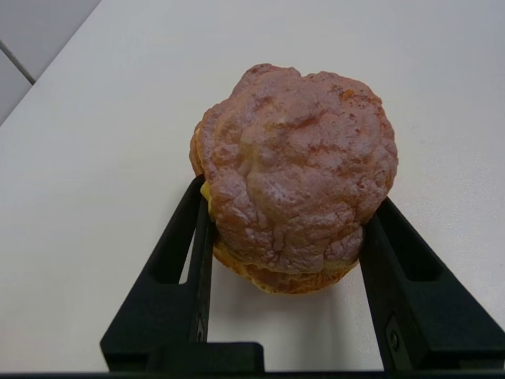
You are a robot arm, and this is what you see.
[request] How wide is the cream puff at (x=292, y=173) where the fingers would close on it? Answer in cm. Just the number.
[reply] 6.6
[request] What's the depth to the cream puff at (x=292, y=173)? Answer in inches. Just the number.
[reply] 3.8
